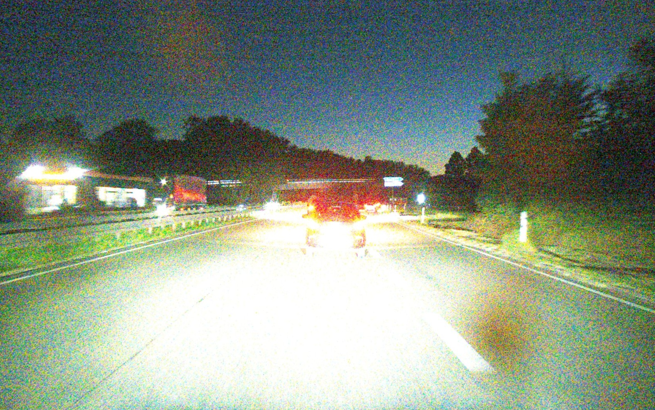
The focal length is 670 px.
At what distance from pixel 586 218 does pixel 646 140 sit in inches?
184

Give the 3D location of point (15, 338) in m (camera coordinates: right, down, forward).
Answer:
(-3.44, 1.40, 7.36)

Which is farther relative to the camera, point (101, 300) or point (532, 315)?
point (101, 300)

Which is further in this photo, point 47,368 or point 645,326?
point 645,326

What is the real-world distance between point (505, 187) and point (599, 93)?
6.03 meters

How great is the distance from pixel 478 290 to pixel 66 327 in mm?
7013

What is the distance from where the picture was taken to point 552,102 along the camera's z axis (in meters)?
28.6

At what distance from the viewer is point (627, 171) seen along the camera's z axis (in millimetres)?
23678

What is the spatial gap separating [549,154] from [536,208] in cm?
288

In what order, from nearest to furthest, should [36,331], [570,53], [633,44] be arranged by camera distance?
1. [36,331]
2. [633,44]
3. [570,53]

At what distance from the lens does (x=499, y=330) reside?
8068 millimetres

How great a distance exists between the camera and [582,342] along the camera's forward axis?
7406 mm

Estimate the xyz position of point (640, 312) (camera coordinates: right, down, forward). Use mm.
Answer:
(4409, 1441, 9402)

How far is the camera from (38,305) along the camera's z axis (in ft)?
31.0

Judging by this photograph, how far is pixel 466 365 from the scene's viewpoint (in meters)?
6.34

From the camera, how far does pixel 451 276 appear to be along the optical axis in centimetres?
1390

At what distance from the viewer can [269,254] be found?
1859 centimetres

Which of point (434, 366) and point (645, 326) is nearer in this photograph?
point (434, 366)

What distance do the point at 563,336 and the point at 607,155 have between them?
1462 cm

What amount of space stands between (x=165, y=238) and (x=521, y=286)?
16.2 meters

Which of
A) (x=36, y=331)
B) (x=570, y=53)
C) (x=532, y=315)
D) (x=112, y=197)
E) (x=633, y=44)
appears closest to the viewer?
(x=36, y=331)

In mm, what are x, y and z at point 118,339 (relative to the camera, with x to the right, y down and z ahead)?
(-2285, 1397, 7302)

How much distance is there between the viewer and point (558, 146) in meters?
27.8
